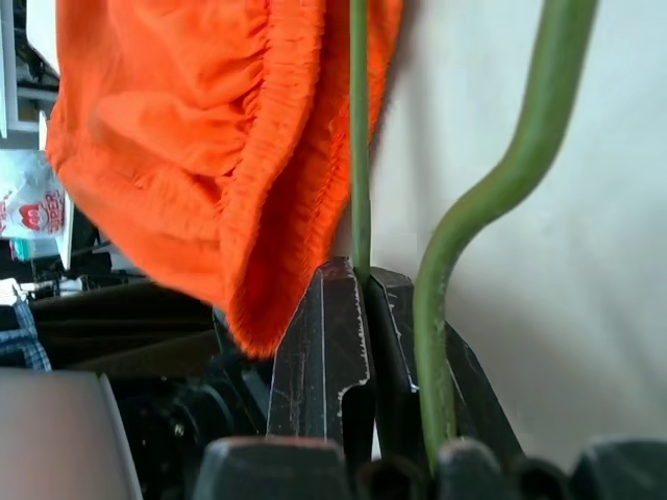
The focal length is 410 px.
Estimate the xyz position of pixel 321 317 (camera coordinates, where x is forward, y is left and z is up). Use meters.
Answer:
(0.067, 0.001, -0.011)

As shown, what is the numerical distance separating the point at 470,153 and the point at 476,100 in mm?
12

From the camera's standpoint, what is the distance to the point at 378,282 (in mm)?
76

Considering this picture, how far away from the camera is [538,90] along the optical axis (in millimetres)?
46

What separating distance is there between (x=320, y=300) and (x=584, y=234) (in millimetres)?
54

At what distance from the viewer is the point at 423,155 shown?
102 mm

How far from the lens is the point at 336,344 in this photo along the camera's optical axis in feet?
0.20

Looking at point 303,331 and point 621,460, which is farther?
point 303,331

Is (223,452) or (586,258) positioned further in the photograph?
(586,258)

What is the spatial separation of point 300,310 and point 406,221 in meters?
0.04

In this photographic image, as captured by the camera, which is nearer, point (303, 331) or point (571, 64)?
point (571, 64)

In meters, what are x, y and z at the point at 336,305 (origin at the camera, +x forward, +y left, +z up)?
(0.069, -0.001, -0.010)

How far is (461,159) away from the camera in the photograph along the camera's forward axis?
0.10m

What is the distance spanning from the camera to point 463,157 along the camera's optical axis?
0.10 meters

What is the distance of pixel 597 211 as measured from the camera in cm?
7.9

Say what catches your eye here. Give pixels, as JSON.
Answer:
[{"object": "waistband", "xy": [303, 136]}]

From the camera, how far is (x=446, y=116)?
97 mm

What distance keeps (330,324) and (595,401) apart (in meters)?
0.06
